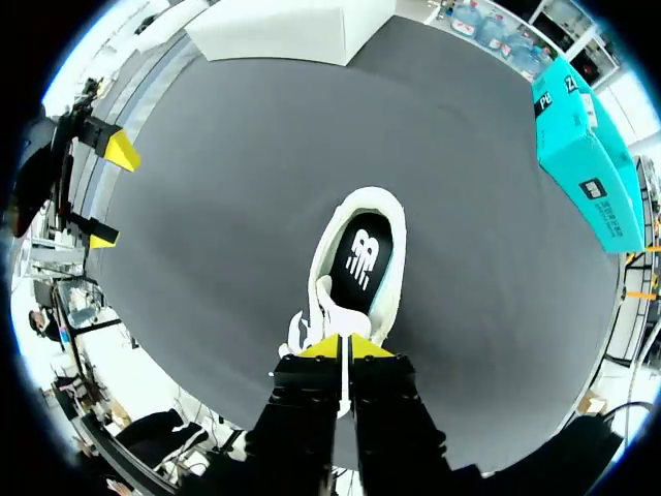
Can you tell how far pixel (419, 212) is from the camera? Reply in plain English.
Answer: Pixel (419, 212) sits about 26.8 cm away.
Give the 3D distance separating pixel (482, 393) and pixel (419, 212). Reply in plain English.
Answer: ~32.4 cm
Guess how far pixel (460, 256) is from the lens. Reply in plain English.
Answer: Around 26.6 cm.
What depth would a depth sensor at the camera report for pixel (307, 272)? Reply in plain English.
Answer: It's about 27.1 cm away.
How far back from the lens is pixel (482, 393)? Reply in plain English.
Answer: Its depth is about 26.0 cm.
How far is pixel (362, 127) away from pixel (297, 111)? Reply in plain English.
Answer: Roughly 10.5 cm.
